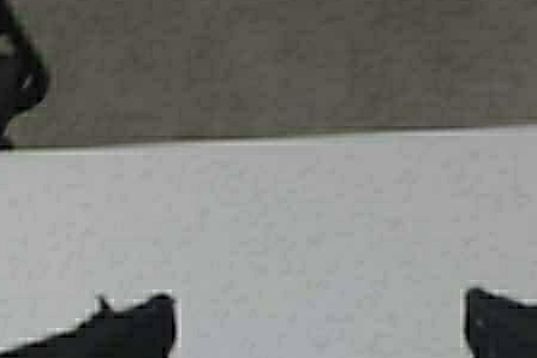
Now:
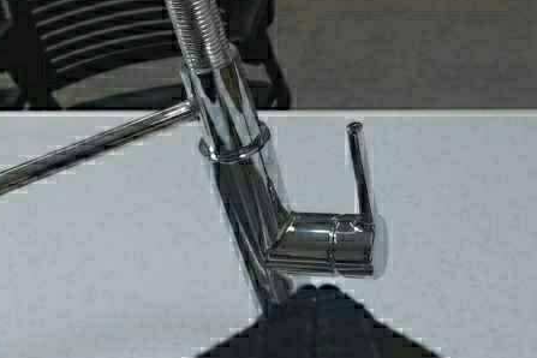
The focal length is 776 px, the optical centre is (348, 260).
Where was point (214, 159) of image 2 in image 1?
out of view
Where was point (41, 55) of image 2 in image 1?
out of view
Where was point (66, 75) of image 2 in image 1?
out of view
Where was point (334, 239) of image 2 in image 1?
out of view
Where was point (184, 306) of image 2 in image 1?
out of view
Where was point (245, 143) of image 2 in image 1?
out of view
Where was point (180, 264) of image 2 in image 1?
out of view
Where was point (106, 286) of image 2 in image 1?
out of view
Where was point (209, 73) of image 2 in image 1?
out of view
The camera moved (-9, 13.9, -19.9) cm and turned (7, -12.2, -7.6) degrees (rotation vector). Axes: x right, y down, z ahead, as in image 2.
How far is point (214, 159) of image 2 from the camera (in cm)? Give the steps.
Match in image 1: out of view, so can't triangulate
Depth ≈ 41.8 cm
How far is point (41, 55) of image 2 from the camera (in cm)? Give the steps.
Match in image 1: out of view, so can't triangulate
Depth ≈ 151.4 cm
